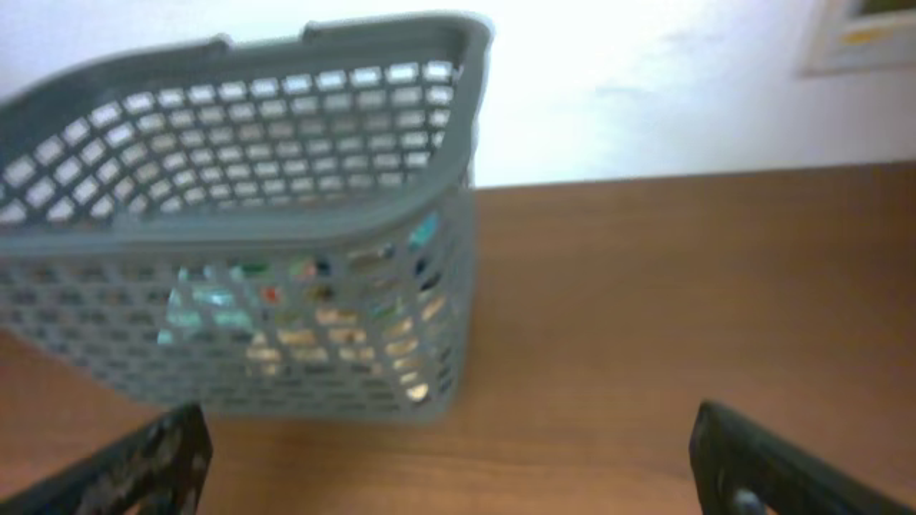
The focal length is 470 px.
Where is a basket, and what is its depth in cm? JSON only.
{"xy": [236, 202], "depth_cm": 56.3}
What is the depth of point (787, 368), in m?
0.42
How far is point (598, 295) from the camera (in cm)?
51.6
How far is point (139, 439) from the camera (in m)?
0.07
